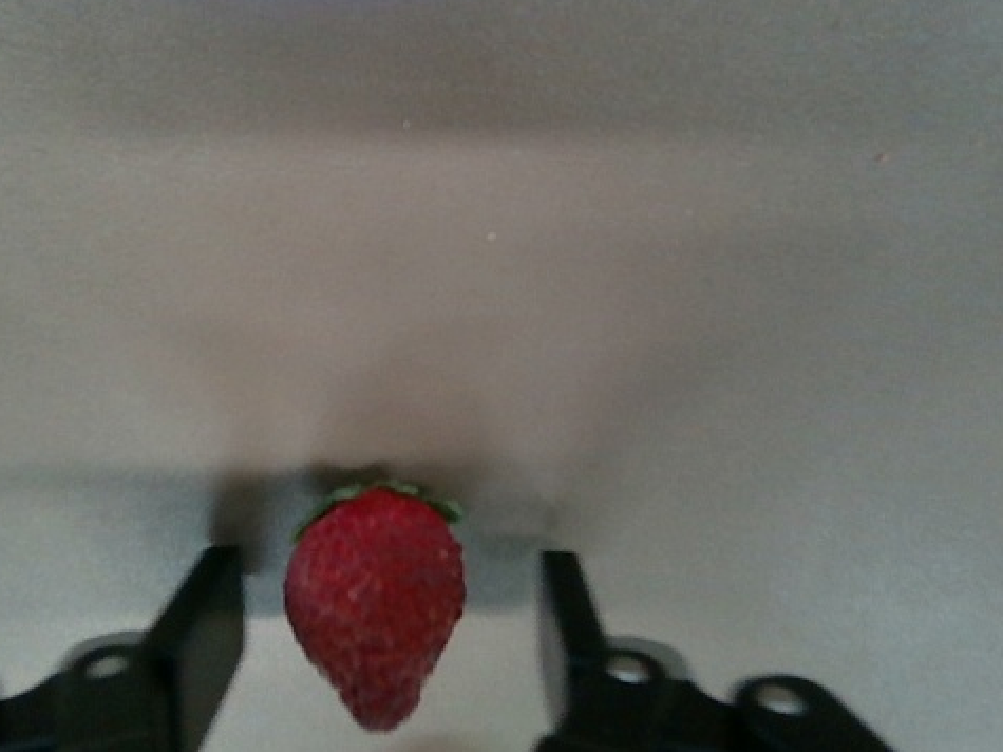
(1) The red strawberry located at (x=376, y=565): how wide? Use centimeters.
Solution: 2.9
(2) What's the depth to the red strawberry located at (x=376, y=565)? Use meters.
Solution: 0.127
